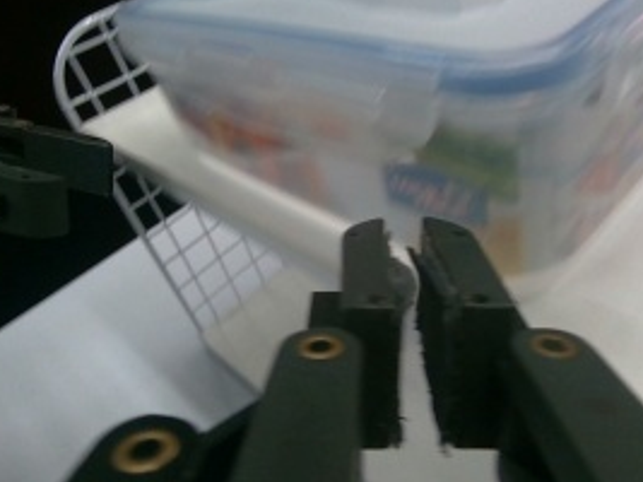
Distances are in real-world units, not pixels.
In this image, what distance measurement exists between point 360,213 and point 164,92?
10.8cm

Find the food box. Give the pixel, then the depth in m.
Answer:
[427,78], 0.099 m

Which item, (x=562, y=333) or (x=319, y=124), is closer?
(x=562, y=333)

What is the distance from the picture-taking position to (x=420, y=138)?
0.111 meters

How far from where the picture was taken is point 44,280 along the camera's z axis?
1.108m

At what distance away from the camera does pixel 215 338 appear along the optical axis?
42.3cm

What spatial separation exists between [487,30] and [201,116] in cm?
12.8

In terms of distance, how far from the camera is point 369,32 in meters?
0.116

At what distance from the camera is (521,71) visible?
0.090m

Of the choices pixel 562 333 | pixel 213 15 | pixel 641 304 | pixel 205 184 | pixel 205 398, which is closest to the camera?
pixel 562 333

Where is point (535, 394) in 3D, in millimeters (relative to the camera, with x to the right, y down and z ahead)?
(26, 19, 62)

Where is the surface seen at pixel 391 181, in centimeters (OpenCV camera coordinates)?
(1.8, -1.5, 13.4)

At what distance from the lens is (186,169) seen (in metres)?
0.236

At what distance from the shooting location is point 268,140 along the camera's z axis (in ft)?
0.561

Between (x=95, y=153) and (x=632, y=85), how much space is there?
204 mm

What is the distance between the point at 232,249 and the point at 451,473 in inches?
12.10

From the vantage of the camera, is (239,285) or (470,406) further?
(239,285)

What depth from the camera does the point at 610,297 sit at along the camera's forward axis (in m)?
0.126
